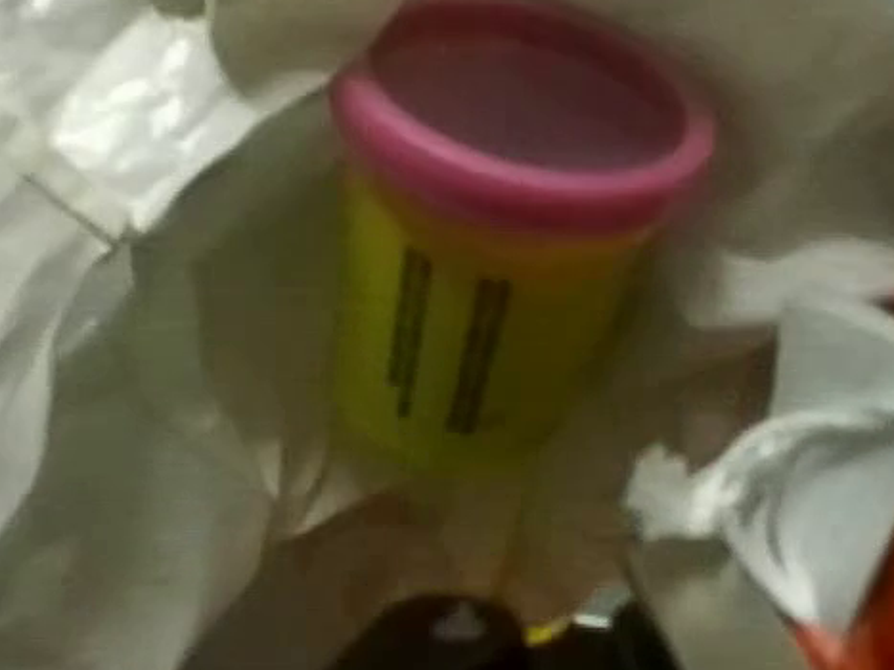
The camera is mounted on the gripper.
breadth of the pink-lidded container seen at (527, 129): 4.1 cm
